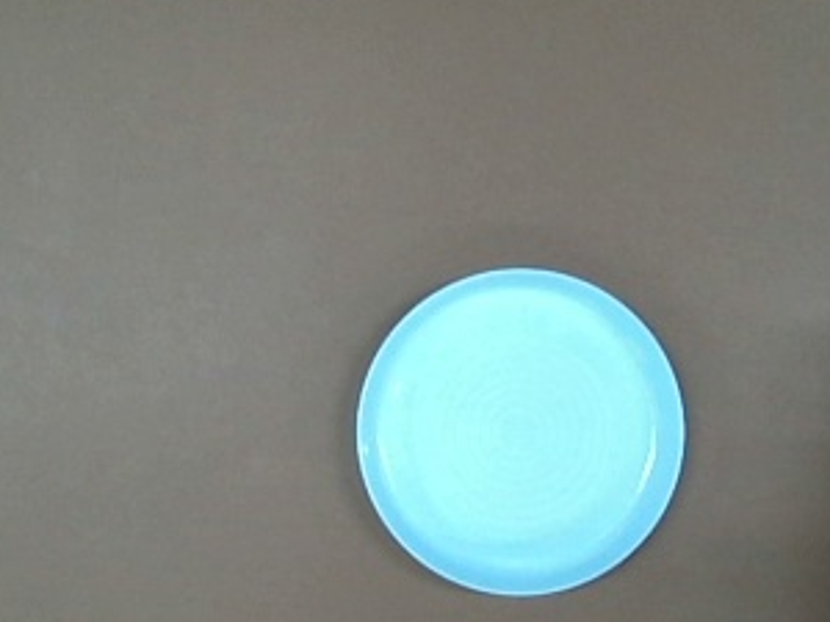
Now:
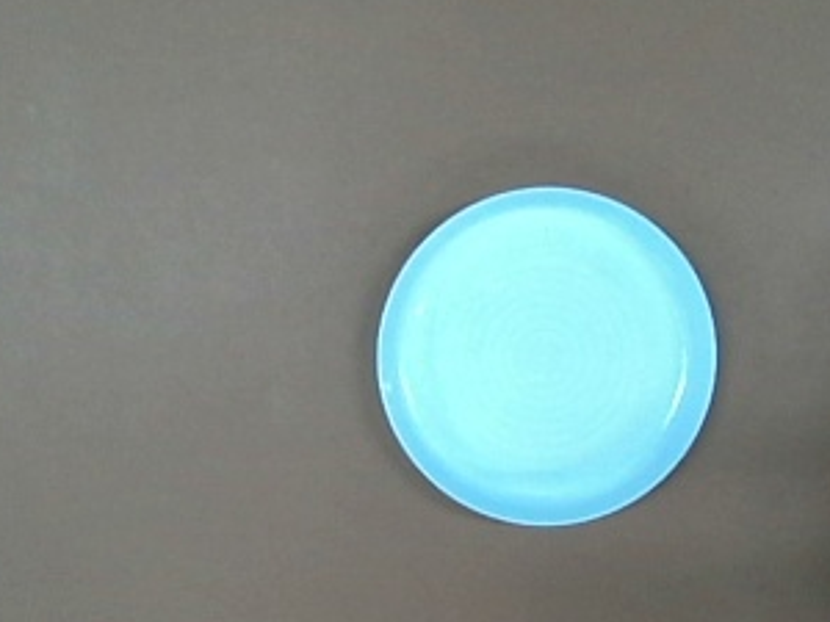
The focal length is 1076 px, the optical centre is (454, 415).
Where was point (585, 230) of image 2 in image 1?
[561, 311]
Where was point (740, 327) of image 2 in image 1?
[706, 409]
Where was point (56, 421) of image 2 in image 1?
[38, 478]
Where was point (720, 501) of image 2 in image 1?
[686, 577]
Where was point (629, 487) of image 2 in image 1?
[598, 561]
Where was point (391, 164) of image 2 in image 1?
[377, 242]
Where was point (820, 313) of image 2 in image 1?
[783, 398]
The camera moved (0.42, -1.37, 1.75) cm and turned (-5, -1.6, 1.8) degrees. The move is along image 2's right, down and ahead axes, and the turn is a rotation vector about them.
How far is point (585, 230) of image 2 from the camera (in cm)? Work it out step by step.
Match in image 1: (561, 311)
Lens distortion: small
Without the rotation = (561, 311) rotated by (5, 1.6, -1.8) degrees = (588, 211)
Disparity in y = 211 - 230 = -19 px
Pixels from centre = 211 - 415 = -204 px
Depth = (focal length · move down - pixels from centre · move ahead) / disparity = (1076 · (-1.37) - (-204) · 1.75) / (-19) = (-1474.12 - (-357)) / (-19) = -1117.12 / (-19) = 58.8 cm
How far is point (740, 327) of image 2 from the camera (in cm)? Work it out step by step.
Match in image 1: (706, 409)
Lens distortion: small
Without the rotation = (706, 409) rotated by (5, 1.6, -1.8) degrees = (737, 306)
Disparity in y = 306 - 327 = -21 px
Pixels from centre = 306 - 415 = -109 px
Depth = (focal length · move down - pixels from centre · move ahead) / disparity = (1076 · (-1.37) - (-109) · 1.75) / (-21) = (-1474.12 - (-190.75)) / (-21) = -1283.37 / (-21) = 61.1 cm
